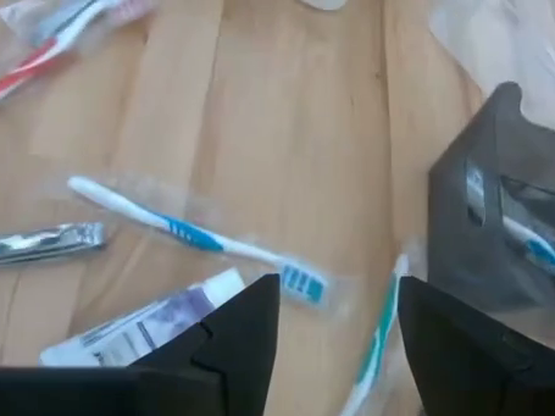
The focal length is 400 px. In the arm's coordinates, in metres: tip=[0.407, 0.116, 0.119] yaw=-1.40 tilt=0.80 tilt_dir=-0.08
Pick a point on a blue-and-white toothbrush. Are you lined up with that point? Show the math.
Blue-and-white toothbrush: at (304, 282)
Going straight down, the gripper lands at: (271, 342)
Offset right in the image ≈ 0.016 m
Offset up in the image ≈ 0.033 m
Image right, in the arm's axes = (cos(yaw), sin(yaw)) = (cos(-1.40), sin(-1.40)) = (0.170, -0.985)
Image up, in the arm's axes = (-sin(yaw), cos(yaw)) = (0.985, 0.170)
Move = offset right · image right + offset up · image up = 0.016 · (0.170, -0.985) + 0.033 · (0.985, 0.170) = (0.035, -0.010) m
Goal = tip + move = (0.407, 0.116) + (0.035, -0.010) = (0.442, 0.106) m
Distance to move = √(0.035² + (-0.010)²) = 0.036 m
Lined up (within 0.02 m)? 0.036 ≥ 0.02, so no
